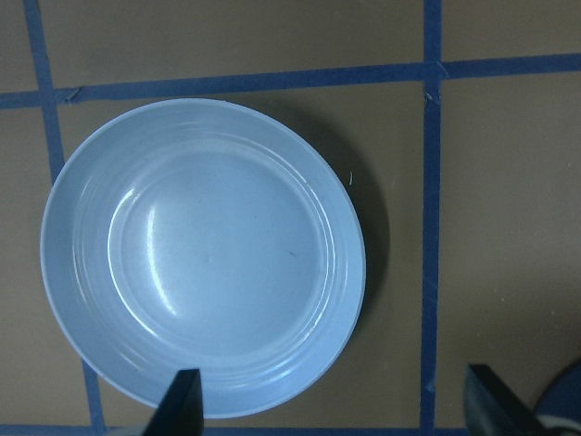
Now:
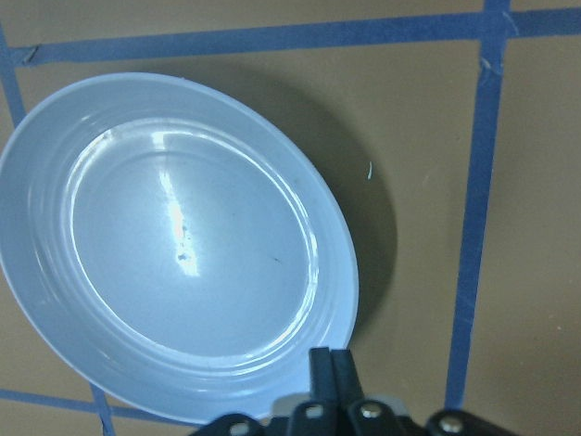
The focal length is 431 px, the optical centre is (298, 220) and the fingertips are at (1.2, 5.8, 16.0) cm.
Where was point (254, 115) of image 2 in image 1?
[278, 125]
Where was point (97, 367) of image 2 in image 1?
[126, 376]
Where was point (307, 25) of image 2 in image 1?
[301, 71]
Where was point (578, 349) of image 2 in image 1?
[519, 317]
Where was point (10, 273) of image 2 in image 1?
[52, 293]
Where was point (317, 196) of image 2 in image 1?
[326, 193]
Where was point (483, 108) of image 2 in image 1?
[429, 128]
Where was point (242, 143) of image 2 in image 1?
[265, 153]
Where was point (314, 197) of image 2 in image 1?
[323, 194]
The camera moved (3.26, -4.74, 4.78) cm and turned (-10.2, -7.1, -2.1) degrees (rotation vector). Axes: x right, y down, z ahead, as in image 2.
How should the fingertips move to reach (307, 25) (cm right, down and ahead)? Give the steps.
Same point in image 1: (301, 71)
Lens distortion: small
Corrected for the turn = (301, 71) rotated by (10.2, 7.1, 2.1) degrees = (365, -22)
Disparity in x = 365 - 307 = 58 px
Pixels from centre = 365 - 298 = 67 px
Depth = (focal length × move right - pixels from centre × move ahead) / disparity = (431 × 3.26 - 67 × 4.78) / 58 = (1405.06 - 320.26) / 58 = 1084.8 / 58 = 18.7 cm
Right of the camera = (x - centre x) × depth / focal length = (307 - 298) × 18.7 / 431 = 0.4 cm
Down from the camera = (y - centre y) × depth / focal length = (25 - 220) × 18.7 / 431 = -8.5 cm
From the fingertips = (right, down, depth) - fingertips = (0.4, -8.5, 18.7) - (1.2, 5.8, 16.0) = (-0.8, -14.3, 2.7) cm
Between the fingers? no
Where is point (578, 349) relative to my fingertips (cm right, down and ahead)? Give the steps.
Same point in image 1: (519, 317)
Lens distortion: small
Corrected for the turn = (519, 317) rotated by (10.2, 7.1, 2.1) degrees = (582, 252)
Disparity in y = 252 - 349 = -97 px
Pixels from centre = 252 - 220 = 32 px
Depth = (focal length × move down - pixels from centre × move ahead) / disparity = (431 × (-4.74) - 32 × 4.78) / (-97) = (-2042.94 - 152.96) / (-97) = -2195.9 / (-97) = 22.6 cm
Right of the camera = (x - centre x) × depth / focal length = (578 - 298) × 22.6 / 431 = 14.7 cm
Down from the camera = (y - centre y) × depth / focal length = (349 - 220) × 22.6 / 431 = 6.8 cm
From the fingertips = (right, down, depth) - fingertips = (14.7, 6.8, 22.6) - (1.2, 5.8, 16.0) = (13.5, 1.0, 6.6) cm
Between the fingers? no
